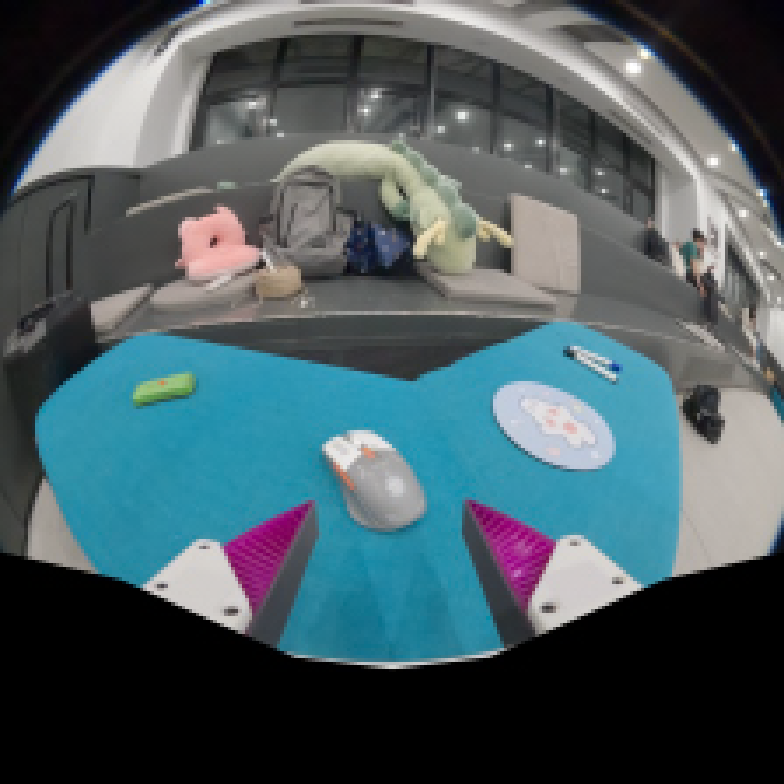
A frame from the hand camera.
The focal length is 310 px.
Is it false that the grey computer mouse is closer to the camera than the pink soft toy?
=> No.
Which half, bottom or top, does the pink soft toy occupy after the frame is given a three-quarter turn clockwise?
=> Bottom.
Flicking between left and right images of a stereo camera here, which would appear to jump less: the grey computer mouse or the pink soft toy?
=> The pink soft toy.
Shifting my gaze from the grey computer mouse to the pink soft toy in this shot, do my eyes move left or right?
=> Left.
Calling sorted(objects, key=lambda o: o.y) on pixel coordinates with y pointing down, which is first, the grey computer mouse or the pink soft toy?
=> The pink soft toy.
